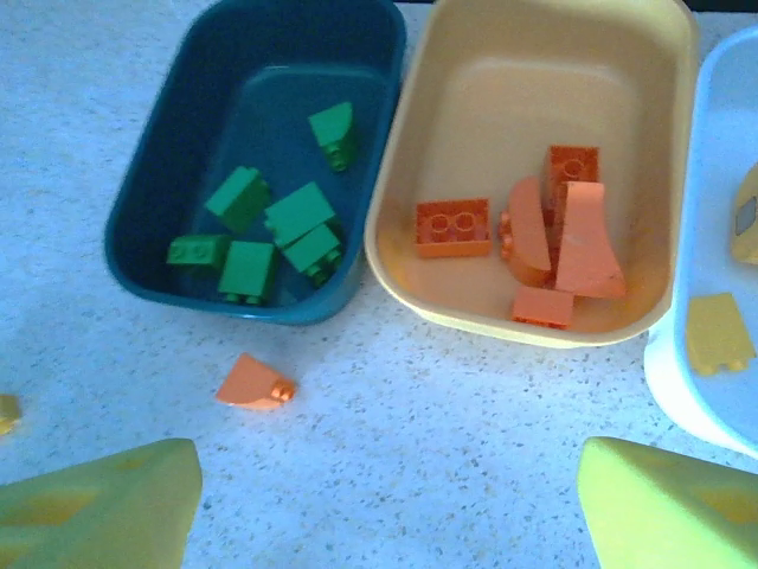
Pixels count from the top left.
- the small plastic lego brick seen at 719,343 observed depth (mm): 253
- the orange lego seen at 451,228 breadth (mm): 45
- the red-orange lego seen at 540,307 distance from viewpoint (mm): 261
